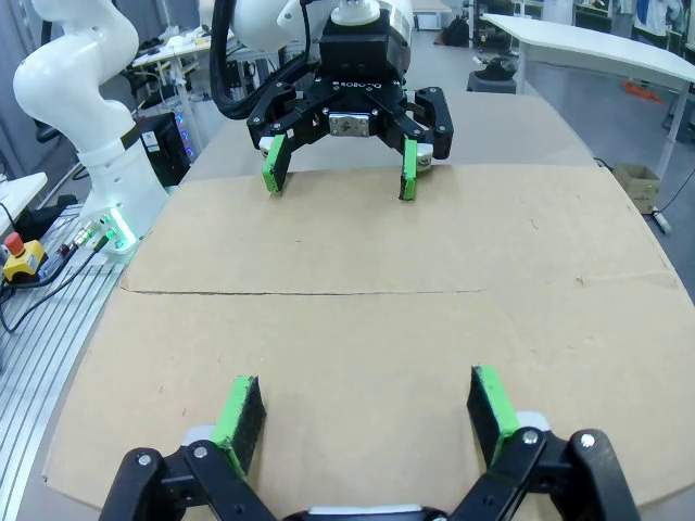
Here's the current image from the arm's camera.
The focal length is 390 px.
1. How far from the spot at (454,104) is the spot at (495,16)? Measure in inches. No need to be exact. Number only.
42
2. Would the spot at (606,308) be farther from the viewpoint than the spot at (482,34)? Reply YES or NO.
NO
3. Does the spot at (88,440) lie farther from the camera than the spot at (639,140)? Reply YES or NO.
NO
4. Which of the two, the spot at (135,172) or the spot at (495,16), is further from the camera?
spot at (495,16)
